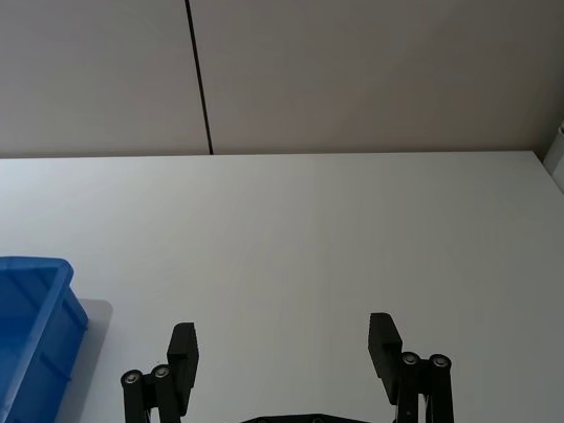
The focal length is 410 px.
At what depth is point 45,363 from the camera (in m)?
0.29

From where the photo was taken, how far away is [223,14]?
436 mm

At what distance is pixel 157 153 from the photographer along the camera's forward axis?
0.56 meters

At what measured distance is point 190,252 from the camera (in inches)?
16.87

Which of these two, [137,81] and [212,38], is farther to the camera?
[137,81]

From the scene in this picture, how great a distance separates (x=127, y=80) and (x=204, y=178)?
0.15 m

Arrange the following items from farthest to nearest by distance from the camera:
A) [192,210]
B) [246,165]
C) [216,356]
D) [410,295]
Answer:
[246,165], [192,210], [410,295], [216,356]

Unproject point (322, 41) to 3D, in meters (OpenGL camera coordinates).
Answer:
(0.043, 0.185, -0.455)

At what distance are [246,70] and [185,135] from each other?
12.3cm

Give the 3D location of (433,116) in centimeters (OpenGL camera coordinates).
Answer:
(18.7, 11.7, -51.8)

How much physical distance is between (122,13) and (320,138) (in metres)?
0.27

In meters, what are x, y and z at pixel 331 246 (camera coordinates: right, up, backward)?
(0.052, -0.037, -0.433)

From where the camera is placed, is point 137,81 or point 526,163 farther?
point 526,163

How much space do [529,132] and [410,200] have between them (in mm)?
193

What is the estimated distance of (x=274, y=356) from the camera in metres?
0.35

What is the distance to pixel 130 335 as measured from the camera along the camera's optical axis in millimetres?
359

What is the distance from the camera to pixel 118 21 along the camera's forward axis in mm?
441

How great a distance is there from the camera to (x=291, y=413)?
31.3cm

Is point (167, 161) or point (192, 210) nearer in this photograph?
point (192, 210)

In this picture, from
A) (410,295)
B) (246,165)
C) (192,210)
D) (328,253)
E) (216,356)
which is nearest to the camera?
(216,356)

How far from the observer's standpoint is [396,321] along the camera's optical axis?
369 mm

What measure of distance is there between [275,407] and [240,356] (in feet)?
0.17

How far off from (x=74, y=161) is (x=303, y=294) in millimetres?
363
